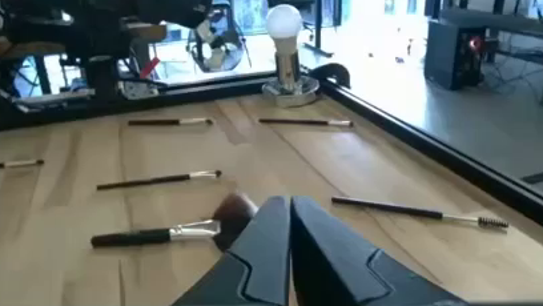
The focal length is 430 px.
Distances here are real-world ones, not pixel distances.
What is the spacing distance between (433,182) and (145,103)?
1.547ft

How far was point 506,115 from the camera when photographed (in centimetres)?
289.2

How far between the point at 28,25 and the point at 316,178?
583 millimetres

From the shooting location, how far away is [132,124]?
0.661 meters

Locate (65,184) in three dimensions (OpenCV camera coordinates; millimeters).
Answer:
(-240, 36, 495)

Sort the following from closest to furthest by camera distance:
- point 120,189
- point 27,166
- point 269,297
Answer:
point 269,297 → point 120,189 → point 27,166

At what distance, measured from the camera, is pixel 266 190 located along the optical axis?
46.9 centimetres

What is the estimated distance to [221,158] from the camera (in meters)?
0.541

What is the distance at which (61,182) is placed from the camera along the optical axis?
49.9cm

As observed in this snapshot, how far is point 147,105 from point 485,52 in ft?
10.980

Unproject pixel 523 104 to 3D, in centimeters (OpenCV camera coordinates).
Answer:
(174.8, -33.9, 306.0)

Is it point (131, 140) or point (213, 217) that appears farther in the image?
point (131, 140)

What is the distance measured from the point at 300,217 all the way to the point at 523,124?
3084 millimetres

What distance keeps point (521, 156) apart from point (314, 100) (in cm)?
205.9

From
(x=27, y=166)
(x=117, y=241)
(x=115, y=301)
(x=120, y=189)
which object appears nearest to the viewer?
(x=115, y=301)

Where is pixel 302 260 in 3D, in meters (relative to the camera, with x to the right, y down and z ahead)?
(0.006, 0.022, 0.089)

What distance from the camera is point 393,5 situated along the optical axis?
4.483 metres

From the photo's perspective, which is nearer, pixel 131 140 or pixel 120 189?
pixel 120 189

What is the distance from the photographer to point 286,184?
0.480m

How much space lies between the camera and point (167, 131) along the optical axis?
631 mm

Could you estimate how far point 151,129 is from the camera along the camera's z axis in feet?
2.096

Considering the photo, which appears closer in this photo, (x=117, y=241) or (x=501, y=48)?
(x=117, y=241)

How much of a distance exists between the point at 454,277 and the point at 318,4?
14.833 ft
